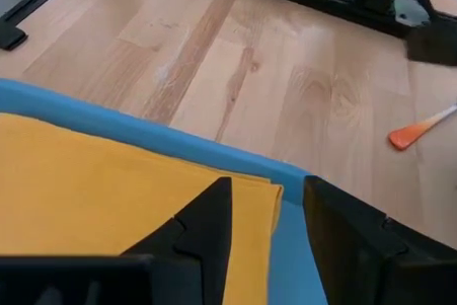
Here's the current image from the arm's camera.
To move the orange handle near <436, 121> to the centre of the picture, should it be slid left or right?
A. right
B. left
B.
If someone wants the gripper to touch the orange handle near <436, 121>, which way, right or left, should they move it in the camera's view?
A. right
B. left
A.
